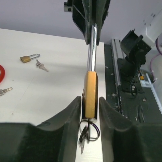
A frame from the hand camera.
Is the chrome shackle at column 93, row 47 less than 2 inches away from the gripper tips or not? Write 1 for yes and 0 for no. 0
